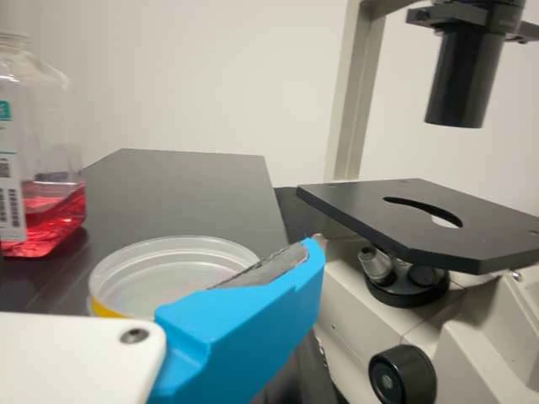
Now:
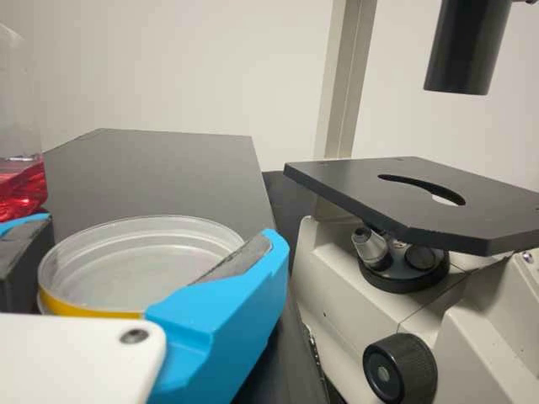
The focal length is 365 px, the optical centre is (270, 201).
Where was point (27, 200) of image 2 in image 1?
[70, 220]
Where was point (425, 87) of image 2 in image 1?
[425, 120]
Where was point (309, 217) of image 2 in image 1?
[319, 235]
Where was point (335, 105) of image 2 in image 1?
[343, 131]
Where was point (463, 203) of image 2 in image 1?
[461, 225]
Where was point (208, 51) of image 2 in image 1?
[221, 72]
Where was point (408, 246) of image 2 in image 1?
[410, 264]
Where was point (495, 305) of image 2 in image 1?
[489, 320]
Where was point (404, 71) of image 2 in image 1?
[410, 91]
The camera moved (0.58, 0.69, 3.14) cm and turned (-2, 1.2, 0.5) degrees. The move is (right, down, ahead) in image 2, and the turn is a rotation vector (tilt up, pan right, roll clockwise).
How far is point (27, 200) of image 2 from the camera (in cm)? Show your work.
Match in image 1: (70, 220)
Lens distortion: small
With the camera's turn undone = (70, 220) rotated by (2, -1.2, -0.5) degrees = (60, 209)
Disparity in x = 60 − 27 = 33 px
Pixels from centre = 60 − 270 = -210 px
Depth = (focal length × move right − pixels from centre × move ahead) ÷ disparity = (365 × 0.58 − (-210) × 3.14) ÷ 33 = (211.7 − (-659.4)) ÷ 33 = 871.1 ÷ 33 = 26.4 cm
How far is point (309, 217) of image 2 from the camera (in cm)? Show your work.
Match in image 1: (319, 235)
Lens distortion: small
With the camera's turn undone = (319, 235) rotated by (2, -1.2, -0.5) degrees = (311, 222)
Disparity in y = 222 − 217 = 5 px, too small to triangulate
Estimated depth ≈ 40.2 cm
